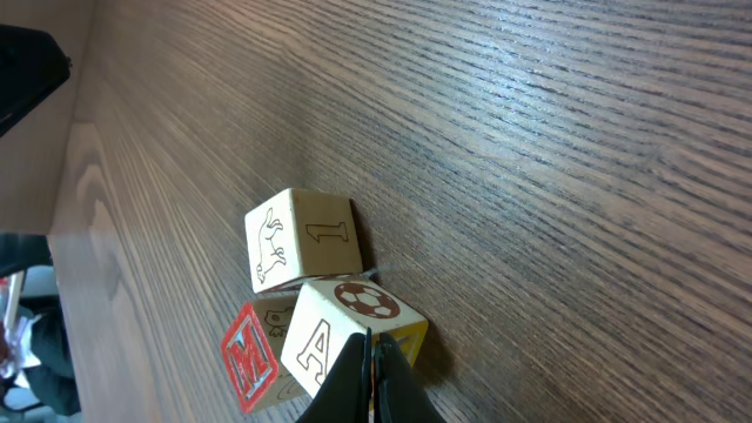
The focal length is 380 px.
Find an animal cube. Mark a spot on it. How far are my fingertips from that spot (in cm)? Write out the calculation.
Where the fingertips would meet: at (371, 350), depth ~ 9.5 cm
Animal cube: at (301, 236), depth ~ 12.3 cm
Forward = object depth - fingertip depth = 12.3 - 9.5 = 2.8 cm
Right of the fingertips ~ -2.3 cm
Down from the fingertips ~ -2.6 cm
Distance = sqrt(forward**2 + right**2 + down**2) = sqrt(2.8**2 + (-2.3)**2 + (-2.6)**2) = 4.5 cm
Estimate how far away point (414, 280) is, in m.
0.12
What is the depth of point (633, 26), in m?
0.08
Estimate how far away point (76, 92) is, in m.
0.50
